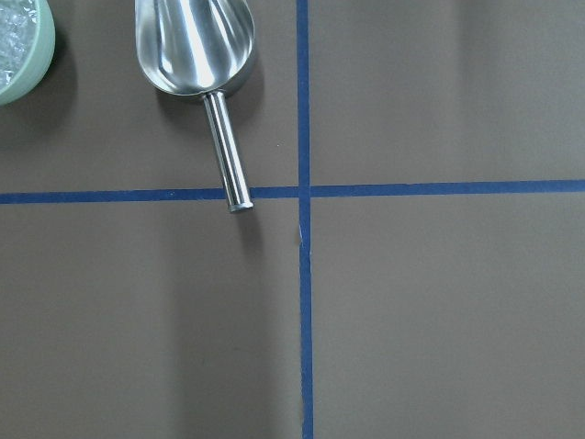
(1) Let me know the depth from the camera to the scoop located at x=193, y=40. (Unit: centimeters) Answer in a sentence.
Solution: Measured from the camera, the scoop located at x=193, y=40 is 35.1 cm away.
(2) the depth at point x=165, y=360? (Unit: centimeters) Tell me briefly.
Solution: Point x=165, y=360 lies at roughly 38.3 cm from the camera.
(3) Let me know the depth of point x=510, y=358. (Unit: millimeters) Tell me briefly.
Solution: The distance from the camera to point x=510, y=358 is 360 mm.
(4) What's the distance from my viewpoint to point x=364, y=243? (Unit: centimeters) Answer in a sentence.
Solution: Relative to the camera, point x=364, y=243 sits at a depth of 36.8 cm.
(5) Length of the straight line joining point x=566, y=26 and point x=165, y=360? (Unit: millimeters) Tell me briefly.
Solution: Point x=566, y=26 and point x=165, y=360 are 449 mm apart.
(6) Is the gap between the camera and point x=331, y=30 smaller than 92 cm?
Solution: yes
